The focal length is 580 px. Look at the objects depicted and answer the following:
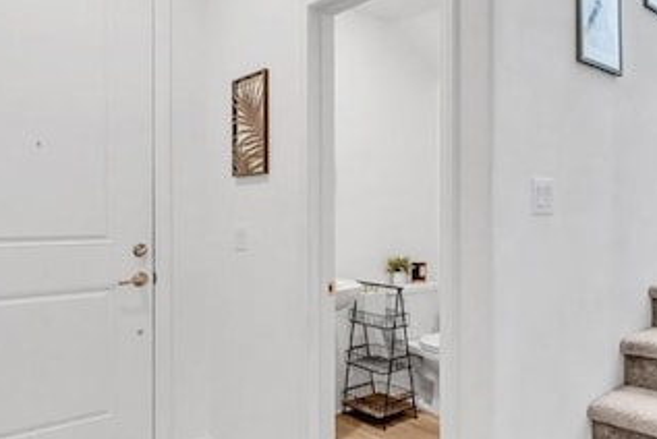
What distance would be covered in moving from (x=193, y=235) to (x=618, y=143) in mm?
2037

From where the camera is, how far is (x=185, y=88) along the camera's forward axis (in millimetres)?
3028

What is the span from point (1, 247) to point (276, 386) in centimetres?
121

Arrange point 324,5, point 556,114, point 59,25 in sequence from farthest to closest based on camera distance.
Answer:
1. point 59,25
2. point 324,5
3. point 556,114

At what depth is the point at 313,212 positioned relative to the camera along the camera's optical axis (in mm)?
2308

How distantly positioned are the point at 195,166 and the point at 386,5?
1.68 meters

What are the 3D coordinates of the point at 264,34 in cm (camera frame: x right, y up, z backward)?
(-25, 80, -261)

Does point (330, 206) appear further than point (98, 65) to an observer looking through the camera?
No

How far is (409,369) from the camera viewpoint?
355 cm

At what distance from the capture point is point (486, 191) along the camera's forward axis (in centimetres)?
154

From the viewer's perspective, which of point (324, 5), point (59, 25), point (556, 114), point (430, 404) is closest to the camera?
point (556, 114)

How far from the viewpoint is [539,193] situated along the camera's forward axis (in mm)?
1646

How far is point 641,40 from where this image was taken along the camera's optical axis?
81.5 inches

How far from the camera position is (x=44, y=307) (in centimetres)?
267

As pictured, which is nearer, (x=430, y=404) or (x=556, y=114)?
(x=556, y=114)

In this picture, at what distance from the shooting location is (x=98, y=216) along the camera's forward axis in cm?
278

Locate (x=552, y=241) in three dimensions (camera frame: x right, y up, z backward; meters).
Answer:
(0.70, -0.07, -1.69)

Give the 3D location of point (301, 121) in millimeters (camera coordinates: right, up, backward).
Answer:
(-84, 388, -2353)

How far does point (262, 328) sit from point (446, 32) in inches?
60.6

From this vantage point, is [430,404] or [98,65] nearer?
[98,65]

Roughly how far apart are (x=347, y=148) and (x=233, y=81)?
3.88 ft

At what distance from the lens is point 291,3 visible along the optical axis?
243cm

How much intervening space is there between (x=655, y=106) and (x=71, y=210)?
249 cm
